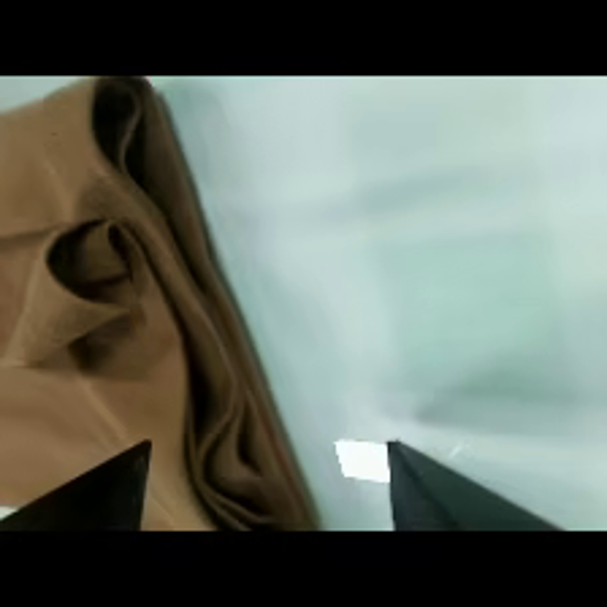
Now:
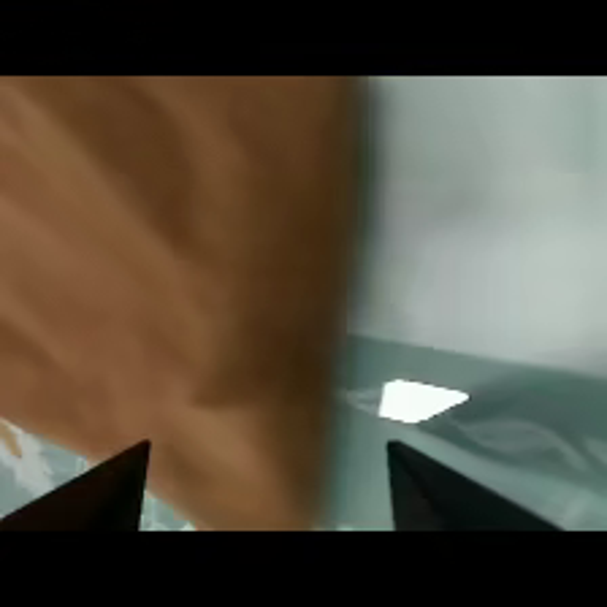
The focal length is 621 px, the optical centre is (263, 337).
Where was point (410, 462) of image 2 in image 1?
on the gripper
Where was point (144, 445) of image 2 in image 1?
on the gripper
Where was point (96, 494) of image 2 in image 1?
on the gripper
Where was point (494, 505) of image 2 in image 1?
on the gripper
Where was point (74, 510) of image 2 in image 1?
on the gripper
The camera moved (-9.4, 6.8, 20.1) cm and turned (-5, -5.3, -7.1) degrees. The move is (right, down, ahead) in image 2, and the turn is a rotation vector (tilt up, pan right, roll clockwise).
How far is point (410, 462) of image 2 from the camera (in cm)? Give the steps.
In image 1: it moves with the camera, so can't triangulate
Estimated depth ≈ 17.7 cm
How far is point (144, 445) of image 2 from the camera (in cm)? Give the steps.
In image 1: it moves with the camera, so can't triangulate
Estimated depth ≈ 19.0 cm
